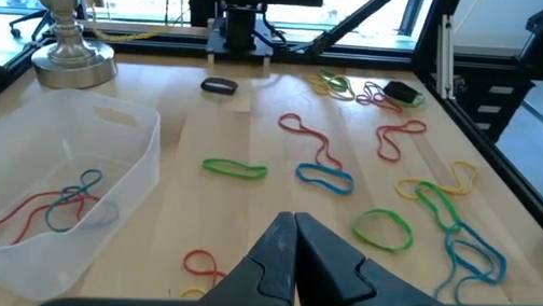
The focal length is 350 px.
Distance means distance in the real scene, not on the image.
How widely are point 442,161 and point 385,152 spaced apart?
0.076 m

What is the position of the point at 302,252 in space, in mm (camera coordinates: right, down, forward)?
(7, 24, 85)

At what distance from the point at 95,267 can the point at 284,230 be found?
271mm

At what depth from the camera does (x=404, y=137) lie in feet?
1.698

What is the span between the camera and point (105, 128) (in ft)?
1.496

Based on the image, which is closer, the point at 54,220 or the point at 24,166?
the point at 54,220

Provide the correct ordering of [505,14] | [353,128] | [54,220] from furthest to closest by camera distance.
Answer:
[505,14]
[353,128]
[54,220]

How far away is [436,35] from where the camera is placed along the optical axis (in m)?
0.668

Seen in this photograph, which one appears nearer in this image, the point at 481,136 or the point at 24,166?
the point at 24,166

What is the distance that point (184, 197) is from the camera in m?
0.374

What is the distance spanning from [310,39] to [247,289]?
0.701 m

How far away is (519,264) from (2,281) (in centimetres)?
47.4

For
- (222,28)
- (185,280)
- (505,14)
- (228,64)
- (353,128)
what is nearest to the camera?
(185,280)

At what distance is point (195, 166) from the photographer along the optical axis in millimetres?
417

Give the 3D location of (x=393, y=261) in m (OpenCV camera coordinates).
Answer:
(0.117, 0.104, 0.338)

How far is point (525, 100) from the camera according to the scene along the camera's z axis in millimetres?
2887

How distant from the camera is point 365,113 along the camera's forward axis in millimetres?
562

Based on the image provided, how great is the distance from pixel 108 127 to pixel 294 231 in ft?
1.432

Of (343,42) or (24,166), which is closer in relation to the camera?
(24,166)

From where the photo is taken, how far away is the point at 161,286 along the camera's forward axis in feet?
0.944

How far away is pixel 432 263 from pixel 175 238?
0.250 metres

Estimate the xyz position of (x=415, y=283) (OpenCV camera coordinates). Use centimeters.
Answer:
(13.0, 11.9, 31.9)

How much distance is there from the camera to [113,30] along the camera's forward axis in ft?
2.311
